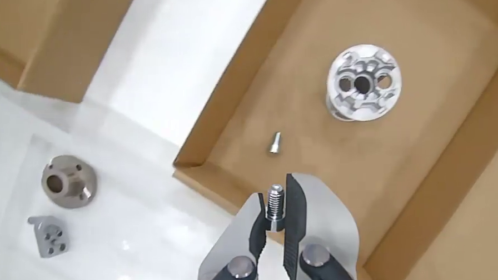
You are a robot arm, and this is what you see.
closer to camera: the round finned metal hub at x=364, y=83 or the round flanged collar at x=67, y=180? -> the round finned metal hub
Measure the small threaded bolt at x=274, y=208 to the small grey bracket at x=51, y=235, straight line. -> 11.6 in
Quick question, how long is the small grey bracket at x=51, y=235? -> 1.8 in
Depth estimate for the small threaded bolt at x=274, y=208, please. -> 4.7 in
Estimate how far from the lens the small grey bracket at x=51, y=235 is. -> 10.8 in
